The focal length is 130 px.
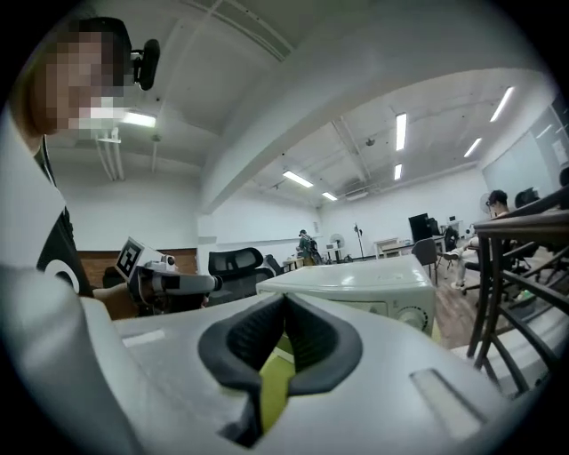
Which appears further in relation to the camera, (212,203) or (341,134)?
(341,134)

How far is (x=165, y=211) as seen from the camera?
2.166 metres

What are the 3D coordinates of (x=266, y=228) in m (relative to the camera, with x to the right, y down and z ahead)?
(-0.594, 0.087, 3.952)

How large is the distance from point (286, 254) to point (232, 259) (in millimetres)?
3800

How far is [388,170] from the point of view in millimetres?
4330

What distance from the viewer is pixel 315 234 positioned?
19.265 ft

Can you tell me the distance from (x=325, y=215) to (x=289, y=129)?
5535mm

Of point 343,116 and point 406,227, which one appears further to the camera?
point 406,227

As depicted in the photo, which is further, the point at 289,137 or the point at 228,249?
the point at 228,249

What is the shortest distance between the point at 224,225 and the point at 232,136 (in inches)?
77.55

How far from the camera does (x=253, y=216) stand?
12.209 ft

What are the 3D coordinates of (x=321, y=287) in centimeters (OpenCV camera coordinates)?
(7.3, 12.8, 25.9)

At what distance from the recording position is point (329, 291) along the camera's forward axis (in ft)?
0.759

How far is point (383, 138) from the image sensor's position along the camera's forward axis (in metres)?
2.901

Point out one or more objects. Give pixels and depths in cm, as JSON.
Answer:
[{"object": "oven", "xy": [356, 287], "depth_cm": 21.0}]

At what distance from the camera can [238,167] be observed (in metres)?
1.627

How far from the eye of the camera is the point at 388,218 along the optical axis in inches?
181.43

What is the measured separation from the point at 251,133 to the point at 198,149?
1.626 metres
